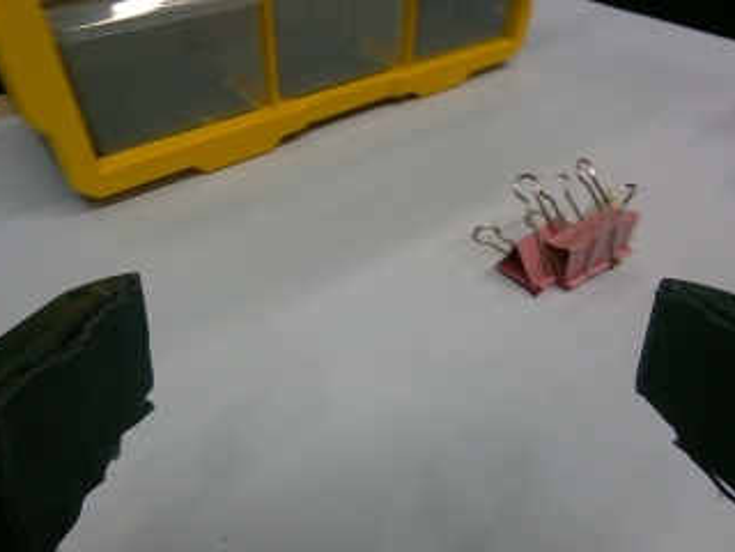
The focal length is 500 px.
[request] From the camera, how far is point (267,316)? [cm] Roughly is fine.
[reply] 23
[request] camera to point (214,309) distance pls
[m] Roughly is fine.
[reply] 0.24
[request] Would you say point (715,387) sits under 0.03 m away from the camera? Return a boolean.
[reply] False
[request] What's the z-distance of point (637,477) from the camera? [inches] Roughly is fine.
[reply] 7
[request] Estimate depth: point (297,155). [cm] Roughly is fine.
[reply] 34
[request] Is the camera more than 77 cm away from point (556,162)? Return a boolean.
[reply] False
